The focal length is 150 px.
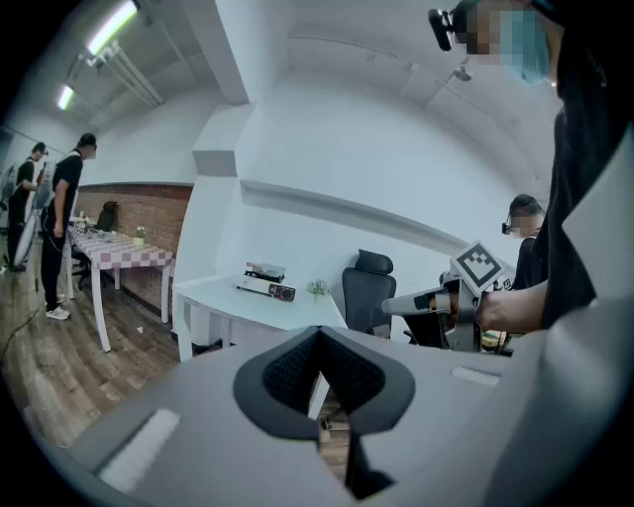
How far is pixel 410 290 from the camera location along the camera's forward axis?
1.184 m

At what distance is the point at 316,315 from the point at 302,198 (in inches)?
35.67

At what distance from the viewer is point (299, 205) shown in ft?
3.863

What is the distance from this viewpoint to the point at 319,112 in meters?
1.070

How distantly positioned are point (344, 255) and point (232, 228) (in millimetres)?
914

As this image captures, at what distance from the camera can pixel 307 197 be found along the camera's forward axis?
1.153 meters

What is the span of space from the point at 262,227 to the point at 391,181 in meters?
1.113

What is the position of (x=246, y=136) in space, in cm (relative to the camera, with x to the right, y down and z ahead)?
(-52.9, -87.0, 89.6)

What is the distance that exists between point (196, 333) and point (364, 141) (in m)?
2.111

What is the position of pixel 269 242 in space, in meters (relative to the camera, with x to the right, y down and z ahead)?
(-0.372, -0.077, 1.159)

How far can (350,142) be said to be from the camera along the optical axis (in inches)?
42.09

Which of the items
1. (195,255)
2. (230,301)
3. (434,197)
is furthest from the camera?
(434,197)

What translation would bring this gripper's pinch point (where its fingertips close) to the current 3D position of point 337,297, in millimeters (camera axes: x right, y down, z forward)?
(156, 314, 1051)

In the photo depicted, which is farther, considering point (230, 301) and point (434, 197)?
point (434, 197)

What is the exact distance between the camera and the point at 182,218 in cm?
116.1

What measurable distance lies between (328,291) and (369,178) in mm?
915

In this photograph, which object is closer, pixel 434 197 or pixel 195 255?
pixel 195 255

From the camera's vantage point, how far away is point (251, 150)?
102.1cm

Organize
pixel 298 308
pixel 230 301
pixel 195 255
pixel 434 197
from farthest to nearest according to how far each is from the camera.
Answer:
pixel 434 197
pixel 195 255
pixel 298 308
pixel 230 301

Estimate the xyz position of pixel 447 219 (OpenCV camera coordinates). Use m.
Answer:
(1.174, -0.293, 1.081)

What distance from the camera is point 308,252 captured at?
116.7cm

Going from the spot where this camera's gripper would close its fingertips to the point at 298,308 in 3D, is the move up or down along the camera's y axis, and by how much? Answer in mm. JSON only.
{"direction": "down", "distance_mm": 216}

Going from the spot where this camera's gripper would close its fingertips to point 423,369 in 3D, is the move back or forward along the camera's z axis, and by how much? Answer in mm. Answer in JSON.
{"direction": "back", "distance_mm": 63}

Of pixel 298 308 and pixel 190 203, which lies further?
pixel 190 203

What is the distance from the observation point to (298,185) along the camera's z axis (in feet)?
3.376

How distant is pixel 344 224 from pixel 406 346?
1.161m

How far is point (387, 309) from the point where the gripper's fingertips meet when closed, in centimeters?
13.5
